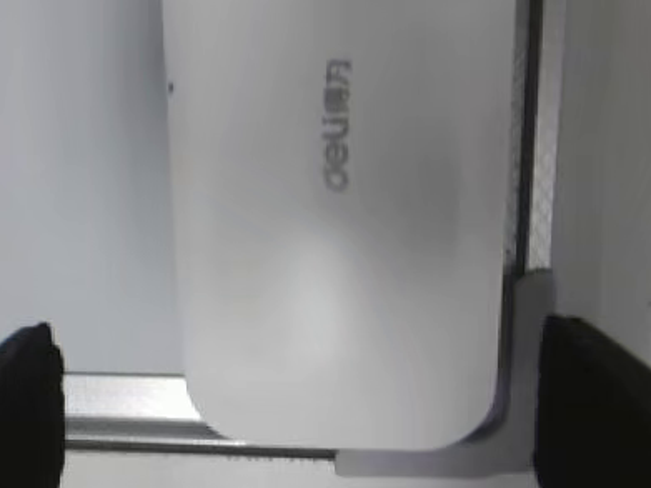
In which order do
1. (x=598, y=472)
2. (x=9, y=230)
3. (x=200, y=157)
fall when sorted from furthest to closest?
1. (x=9, y=230)
2. (x=200, y=157)
3. (x=598, y=472)

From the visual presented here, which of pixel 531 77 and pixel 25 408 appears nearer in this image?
pixel 25 408

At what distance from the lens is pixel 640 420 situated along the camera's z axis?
0.304 feet

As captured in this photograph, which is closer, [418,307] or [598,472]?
[598,472]

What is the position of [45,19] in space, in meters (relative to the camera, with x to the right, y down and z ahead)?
(-0.053, -0.043, 0.152)

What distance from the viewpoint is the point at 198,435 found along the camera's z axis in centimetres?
16.8

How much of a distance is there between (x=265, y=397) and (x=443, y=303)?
0.035m

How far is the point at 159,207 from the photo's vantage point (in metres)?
0.158

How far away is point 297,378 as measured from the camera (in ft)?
0.464

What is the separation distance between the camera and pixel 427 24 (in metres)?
0.129

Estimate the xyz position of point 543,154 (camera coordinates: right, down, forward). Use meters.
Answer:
(0.040, -0.017, 0.151)

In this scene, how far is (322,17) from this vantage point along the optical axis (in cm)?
13.0

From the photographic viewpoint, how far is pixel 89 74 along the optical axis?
15.4 cm

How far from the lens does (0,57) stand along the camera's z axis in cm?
15.4

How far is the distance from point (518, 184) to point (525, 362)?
3.3 centimetres

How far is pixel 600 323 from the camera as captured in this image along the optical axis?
6.24 inches

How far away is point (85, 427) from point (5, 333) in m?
0.025

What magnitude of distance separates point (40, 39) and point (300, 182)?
6.1cm

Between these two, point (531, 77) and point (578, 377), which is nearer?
point (578, 377)

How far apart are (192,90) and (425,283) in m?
0.050

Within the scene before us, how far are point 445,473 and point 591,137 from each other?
0.227 ft

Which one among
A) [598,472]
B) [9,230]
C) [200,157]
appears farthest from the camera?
[9,230]

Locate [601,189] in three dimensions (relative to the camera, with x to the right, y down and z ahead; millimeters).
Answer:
(51, -10, 153)
